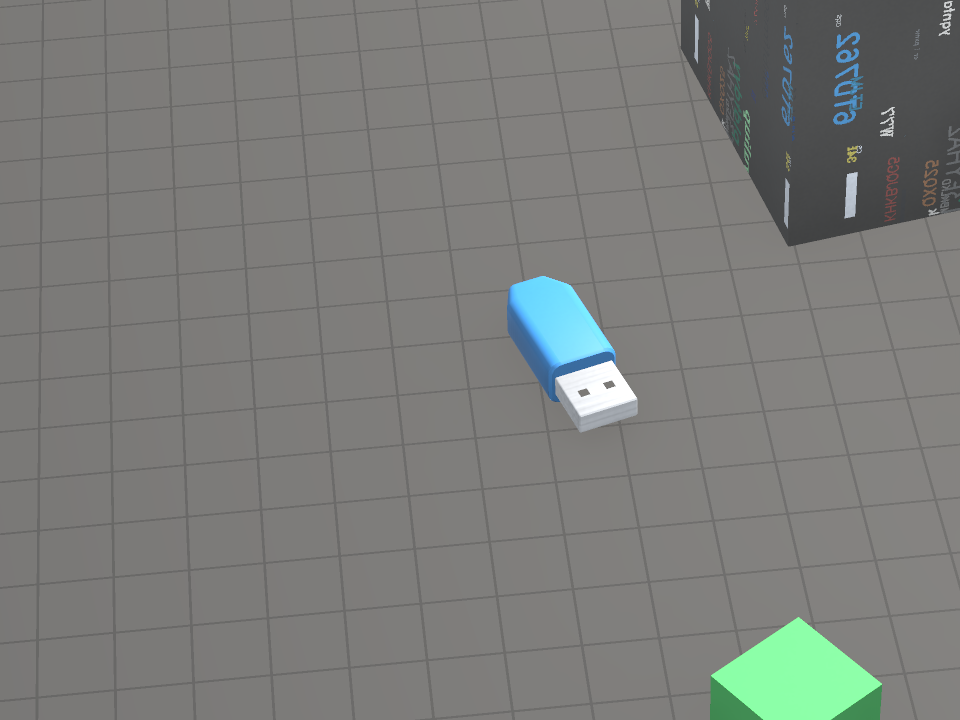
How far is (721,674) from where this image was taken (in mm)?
542

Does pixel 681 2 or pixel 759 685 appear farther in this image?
pixel 681 2

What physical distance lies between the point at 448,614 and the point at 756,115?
0.442 ft

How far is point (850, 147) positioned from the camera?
2.097ft

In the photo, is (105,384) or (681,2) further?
(681,2)

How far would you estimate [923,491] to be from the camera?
601mm

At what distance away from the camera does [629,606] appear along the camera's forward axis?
582mm

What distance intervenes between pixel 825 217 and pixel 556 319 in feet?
0.209

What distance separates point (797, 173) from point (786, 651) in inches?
5.05

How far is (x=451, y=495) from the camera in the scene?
1.984ft

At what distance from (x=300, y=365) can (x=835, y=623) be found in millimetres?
122

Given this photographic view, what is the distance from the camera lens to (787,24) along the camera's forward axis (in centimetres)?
62.0

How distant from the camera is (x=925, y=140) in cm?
64.3

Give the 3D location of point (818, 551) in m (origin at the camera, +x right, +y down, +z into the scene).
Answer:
(0.062, 0.035, 0.590)

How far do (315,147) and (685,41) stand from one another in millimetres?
84

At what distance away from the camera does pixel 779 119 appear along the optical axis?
25.16 inches

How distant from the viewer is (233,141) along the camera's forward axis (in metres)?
0.685

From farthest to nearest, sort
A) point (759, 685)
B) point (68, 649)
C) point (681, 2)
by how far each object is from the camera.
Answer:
point (681, 2), point (68, 649), point (759, 685)

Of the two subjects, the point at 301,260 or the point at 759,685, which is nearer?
the point at 759,685

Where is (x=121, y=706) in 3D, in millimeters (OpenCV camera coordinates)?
(-63, 61, 569)

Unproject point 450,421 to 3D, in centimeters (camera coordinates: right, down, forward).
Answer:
(-0.6, 1.2, 61.9)

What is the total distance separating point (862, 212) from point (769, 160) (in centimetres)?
2.1

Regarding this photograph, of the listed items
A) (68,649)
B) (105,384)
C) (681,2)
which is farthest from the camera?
(681,2)
